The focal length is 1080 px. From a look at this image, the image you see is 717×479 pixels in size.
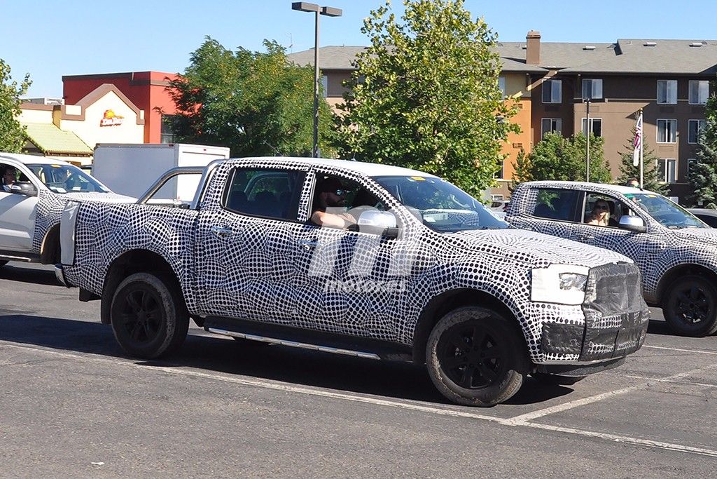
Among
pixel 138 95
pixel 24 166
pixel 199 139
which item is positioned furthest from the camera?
pixel 138 95

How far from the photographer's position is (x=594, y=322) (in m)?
7.60

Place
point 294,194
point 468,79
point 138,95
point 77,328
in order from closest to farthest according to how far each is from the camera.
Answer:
point 294,194 < point 77,328 < point 468,79 < point 138,95

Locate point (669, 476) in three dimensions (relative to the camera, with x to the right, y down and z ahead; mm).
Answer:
(1725, 1315, 6023)

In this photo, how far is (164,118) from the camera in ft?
222

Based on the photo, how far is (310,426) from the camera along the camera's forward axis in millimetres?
7051

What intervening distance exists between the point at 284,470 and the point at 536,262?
2.57 m

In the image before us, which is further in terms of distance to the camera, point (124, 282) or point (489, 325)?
point (124, 282)

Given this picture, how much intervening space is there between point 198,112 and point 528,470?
5969 cm

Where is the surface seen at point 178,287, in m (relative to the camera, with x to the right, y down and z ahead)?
(-1.54, 0.41, 9.33)

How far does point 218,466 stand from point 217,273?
3.16 metres

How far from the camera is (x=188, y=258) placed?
913cm

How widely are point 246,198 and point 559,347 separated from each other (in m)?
3.00

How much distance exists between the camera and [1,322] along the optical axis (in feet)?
39.0

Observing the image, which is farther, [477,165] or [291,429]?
[477,165]

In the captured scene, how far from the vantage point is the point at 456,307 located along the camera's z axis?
26.1ft

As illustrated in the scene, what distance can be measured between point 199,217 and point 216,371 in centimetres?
131

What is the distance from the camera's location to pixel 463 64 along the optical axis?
3972 centimetres

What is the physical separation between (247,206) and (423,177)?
4.91ft

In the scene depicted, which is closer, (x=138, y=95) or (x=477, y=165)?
(x=477, y=165)

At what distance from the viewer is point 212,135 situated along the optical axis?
211 feet

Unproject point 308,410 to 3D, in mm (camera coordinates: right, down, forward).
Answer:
(-349, 1191, 7559)

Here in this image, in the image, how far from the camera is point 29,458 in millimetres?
6098
